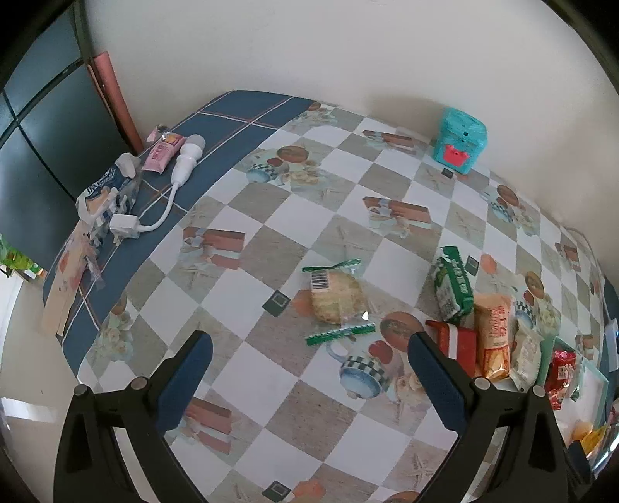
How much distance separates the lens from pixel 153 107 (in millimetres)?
721

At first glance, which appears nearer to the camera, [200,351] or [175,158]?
[200,351]

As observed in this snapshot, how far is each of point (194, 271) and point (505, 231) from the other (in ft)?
1.464

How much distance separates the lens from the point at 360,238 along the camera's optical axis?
271 mm

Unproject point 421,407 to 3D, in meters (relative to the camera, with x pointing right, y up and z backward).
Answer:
(0.111, -0.139, -0.185)

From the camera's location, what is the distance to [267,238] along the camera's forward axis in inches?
10.85

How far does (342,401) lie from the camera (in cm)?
19.5

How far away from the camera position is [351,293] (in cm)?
22.1

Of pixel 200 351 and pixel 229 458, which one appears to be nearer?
pixel 200 351

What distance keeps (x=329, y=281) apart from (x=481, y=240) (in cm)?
23.1

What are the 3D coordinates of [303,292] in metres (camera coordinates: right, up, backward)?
(-0.006, -0.027, -0.244)

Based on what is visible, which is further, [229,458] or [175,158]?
[175,158]

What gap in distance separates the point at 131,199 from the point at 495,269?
0.556 meters

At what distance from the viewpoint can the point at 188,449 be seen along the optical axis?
6.59 inches

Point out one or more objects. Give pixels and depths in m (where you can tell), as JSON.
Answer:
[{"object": "red crab", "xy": [456, 155], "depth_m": 0.299}, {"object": "white plug lamp", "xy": [185, 159], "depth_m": 0.319}, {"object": "pink packet", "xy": [161, 153], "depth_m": 0.332}, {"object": "torn wrapper", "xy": [104, 193]}]

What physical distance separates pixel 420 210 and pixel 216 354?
0.990ft

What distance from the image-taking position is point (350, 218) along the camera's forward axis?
285 millimetres

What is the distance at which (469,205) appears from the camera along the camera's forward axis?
0.294 m
